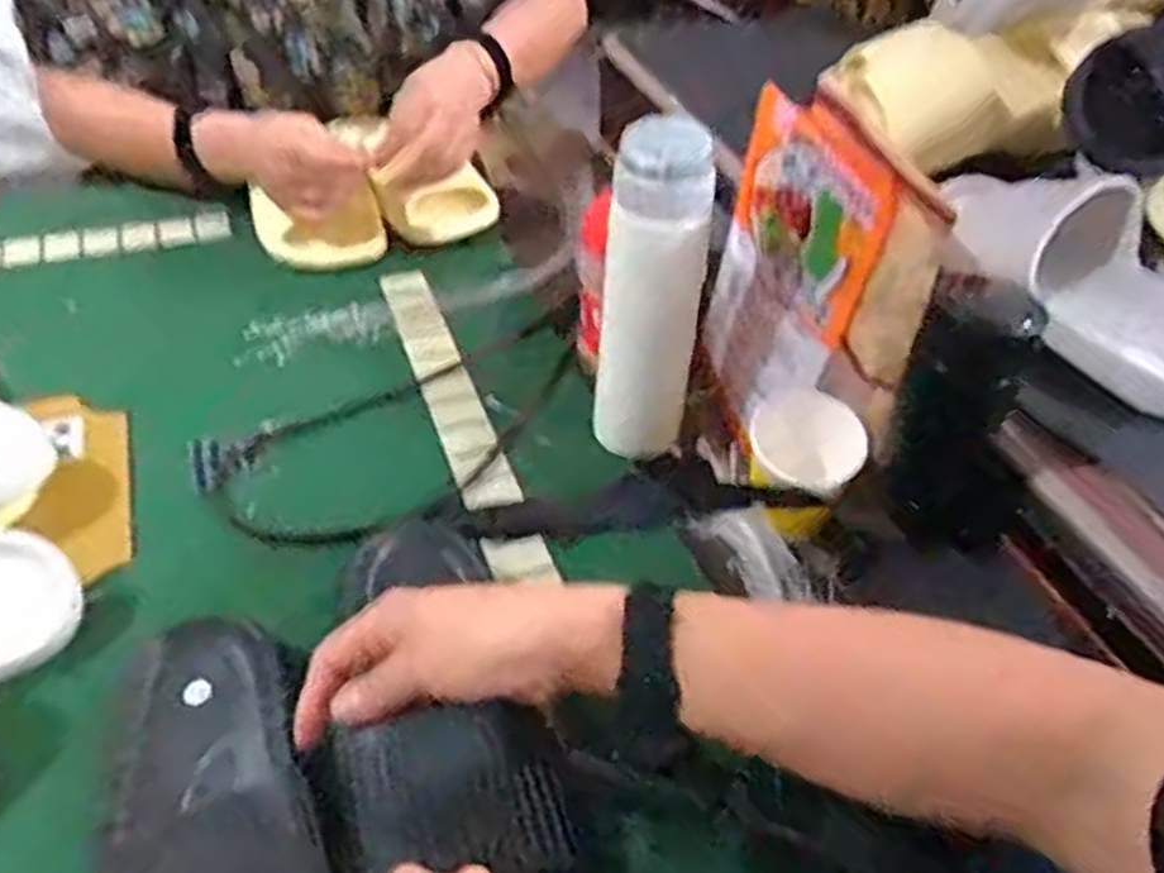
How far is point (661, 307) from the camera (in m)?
0.629
